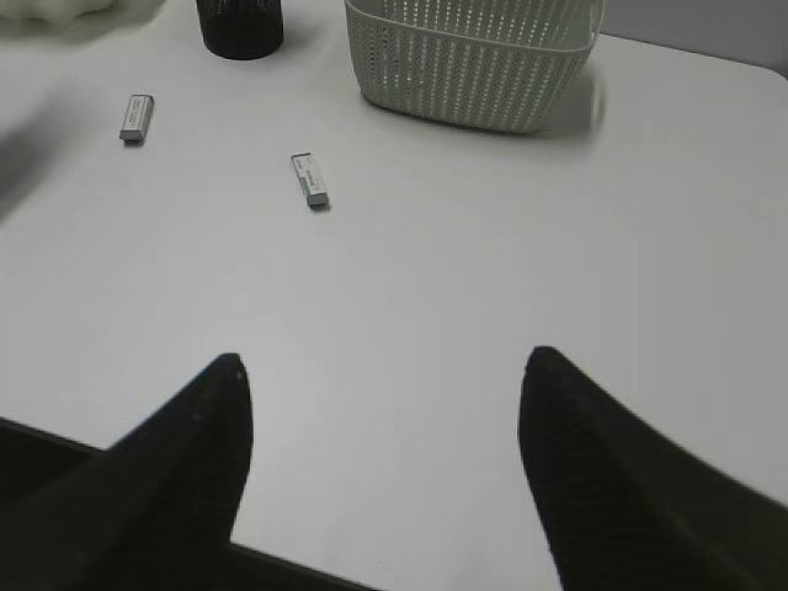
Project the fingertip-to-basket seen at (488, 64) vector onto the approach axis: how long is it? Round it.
roughly 39 cm

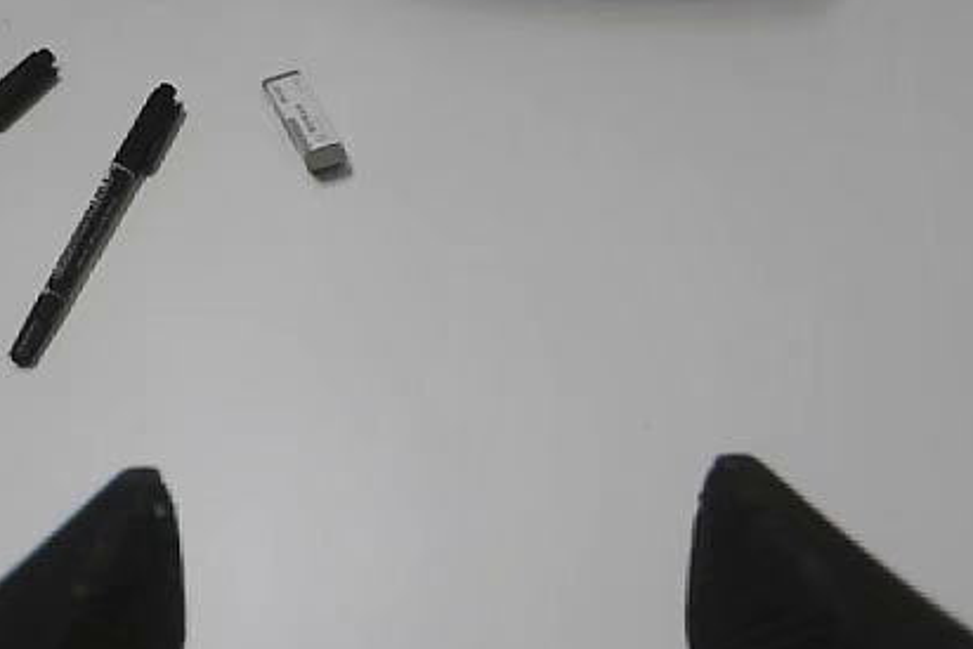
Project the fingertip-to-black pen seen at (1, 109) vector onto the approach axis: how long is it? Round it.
roughly 37 cm

